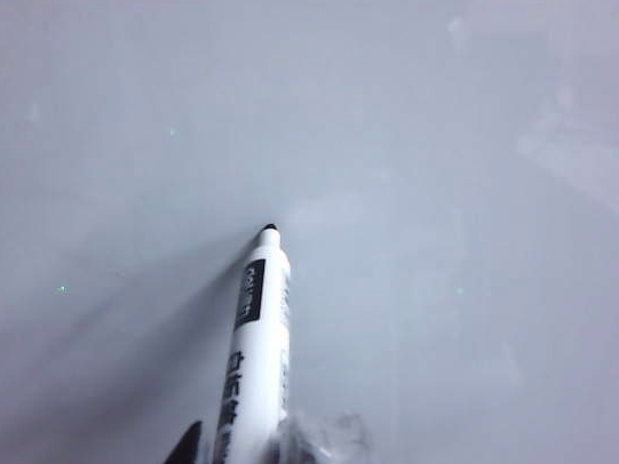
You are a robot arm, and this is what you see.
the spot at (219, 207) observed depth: 19 centimeters
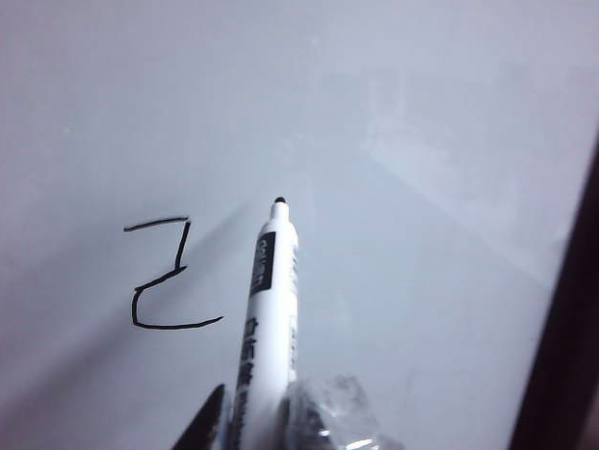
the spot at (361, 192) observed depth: 24 centimeters
